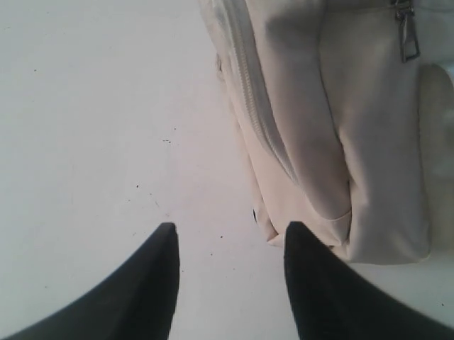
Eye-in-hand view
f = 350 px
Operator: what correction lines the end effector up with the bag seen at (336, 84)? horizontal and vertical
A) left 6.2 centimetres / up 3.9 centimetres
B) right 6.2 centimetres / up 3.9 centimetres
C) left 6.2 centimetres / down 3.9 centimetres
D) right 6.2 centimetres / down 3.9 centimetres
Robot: B
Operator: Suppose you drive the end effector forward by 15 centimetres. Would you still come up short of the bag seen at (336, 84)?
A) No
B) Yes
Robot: A
